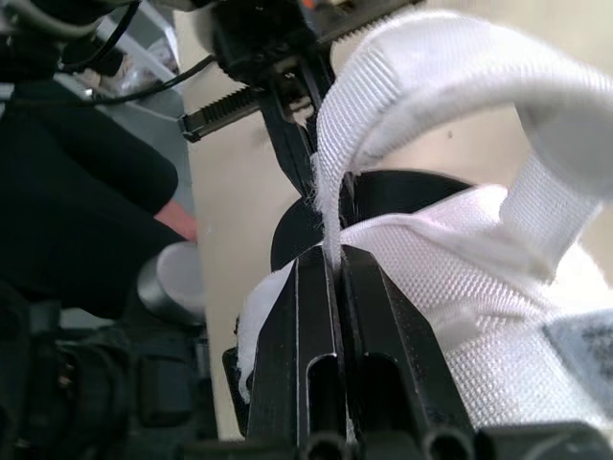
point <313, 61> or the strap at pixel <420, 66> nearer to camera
strap at pixel <420, 66>

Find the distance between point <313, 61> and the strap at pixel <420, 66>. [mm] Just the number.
89

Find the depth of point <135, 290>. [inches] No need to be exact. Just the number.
15

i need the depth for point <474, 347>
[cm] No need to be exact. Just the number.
8

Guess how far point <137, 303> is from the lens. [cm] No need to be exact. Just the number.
37

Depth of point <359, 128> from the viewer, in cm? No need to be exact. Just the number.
7

